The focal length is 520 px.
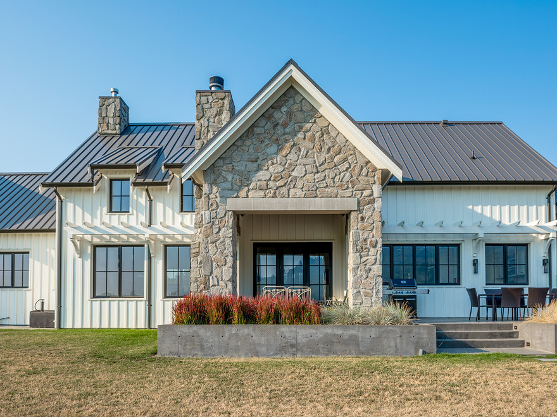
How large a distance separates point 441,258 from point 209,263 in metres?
7.04

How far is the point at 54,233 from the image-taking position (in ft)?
53.0

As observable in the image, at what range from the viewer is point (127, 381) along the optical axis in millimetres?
7343

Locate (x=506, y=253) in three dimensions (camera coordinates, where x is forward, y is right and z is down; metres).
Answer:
(14.55, 6.39, 1.25)

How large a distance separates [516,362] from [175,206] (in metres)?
9.94

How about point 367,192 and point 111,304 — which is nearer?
point 367,192

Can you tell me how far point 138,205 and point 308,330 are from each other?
7.83 meters

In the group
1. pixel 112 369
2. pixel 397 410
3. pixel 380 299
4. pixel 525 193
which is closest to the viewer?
pixel 397 410

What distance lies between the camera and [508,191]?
570 inches

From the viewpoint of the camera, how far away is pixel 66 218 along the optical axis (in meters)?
15.3

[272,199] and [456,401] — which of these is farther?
[272,199]

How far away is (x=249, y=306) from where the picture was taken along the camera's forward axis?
9896 mm

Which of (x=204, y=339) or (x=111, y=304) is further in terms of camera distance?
(x=111, y=304)

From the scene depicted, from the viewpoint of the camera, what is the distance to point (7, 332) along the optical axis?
43.7ft

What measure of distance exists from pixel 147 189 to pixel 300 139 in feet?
19.4

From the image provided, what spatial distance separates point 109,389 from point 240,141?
5.91 meters

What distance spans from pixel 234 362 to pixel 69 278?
8.43m

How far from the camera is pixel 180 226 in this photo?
15.0 meters

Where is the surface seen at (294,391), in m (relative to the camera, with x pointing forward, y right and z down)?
(6.77, 0.20, 2.38)

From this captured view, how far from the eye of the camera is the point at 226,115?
13.3 meters

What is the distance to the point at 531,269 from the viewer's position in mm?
14347

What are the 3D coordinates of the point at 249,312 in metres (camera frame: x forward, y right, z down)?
(9.89, -0.55, 1.98)

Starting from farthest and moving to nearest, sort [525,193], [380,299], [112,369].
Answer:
[525,193] → [380,299] → [112,369]
